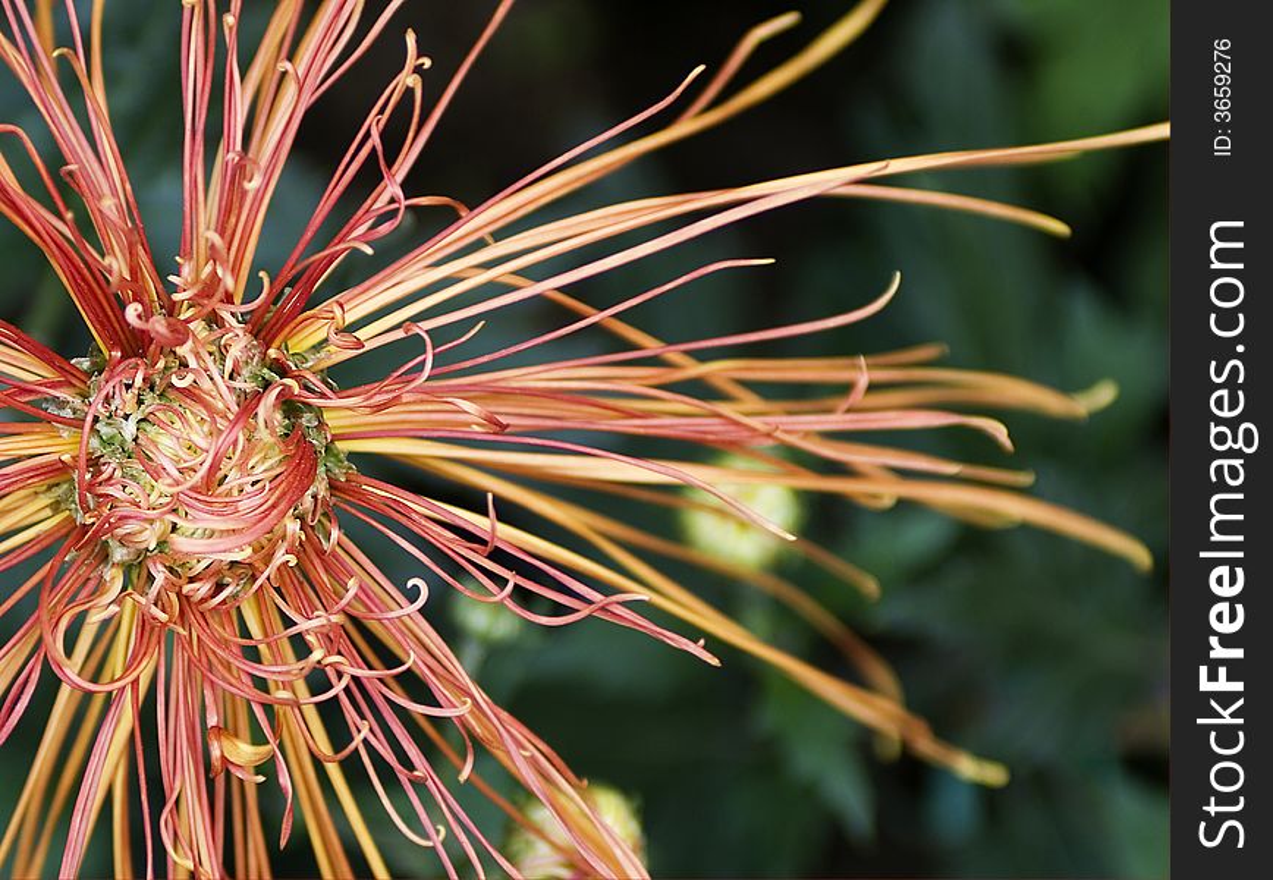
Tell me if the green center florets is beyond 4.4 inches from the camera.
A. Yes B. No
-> A. Yes
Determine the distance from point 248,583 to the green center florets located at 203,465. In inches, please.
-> 0.6 inches
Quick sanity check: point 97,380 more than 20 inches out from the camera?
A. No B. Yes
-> A. No
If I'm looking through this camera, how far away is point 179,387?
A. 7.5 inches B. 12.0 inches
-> A. 7.5 inches
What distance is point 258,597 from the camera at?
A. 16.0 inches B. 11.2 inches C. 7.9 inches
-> C. 7.9 inches
